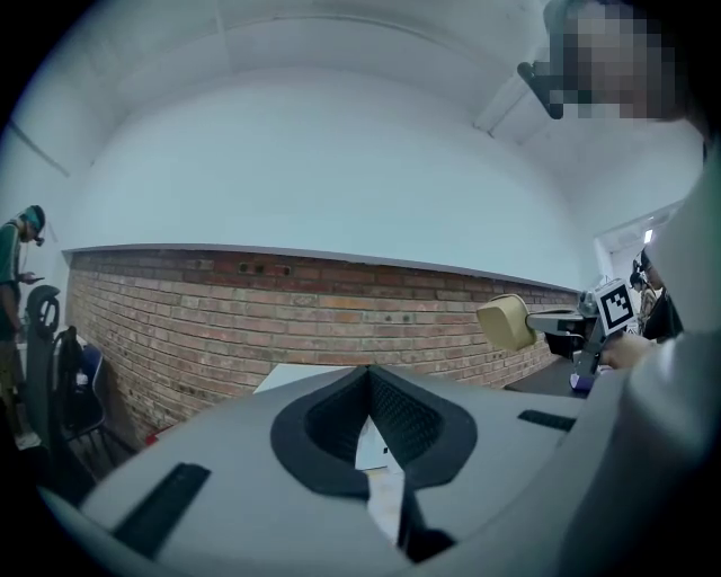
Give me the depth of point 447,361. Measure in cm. about 77.2 cm
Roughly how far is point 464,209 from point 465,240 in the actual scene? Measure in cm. about 18.4 cm
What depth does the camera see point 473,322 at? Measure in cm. about 83.6 cm
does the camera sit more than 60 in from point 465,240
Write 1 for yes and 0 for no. 0
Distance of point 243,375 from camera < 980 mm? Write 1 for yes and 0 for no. 1
